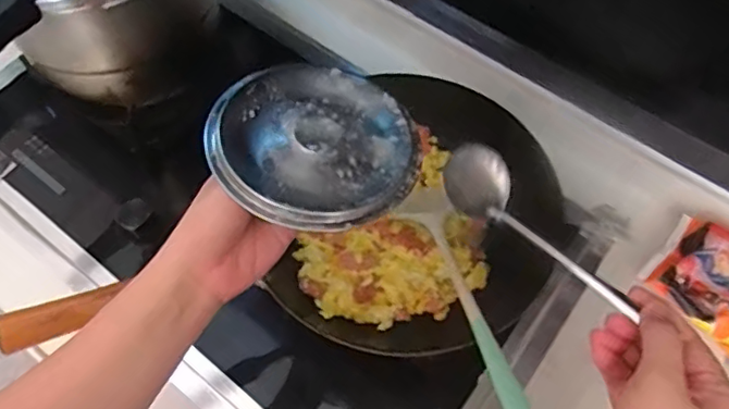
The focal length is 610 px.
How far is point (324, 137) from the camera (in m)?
0.430
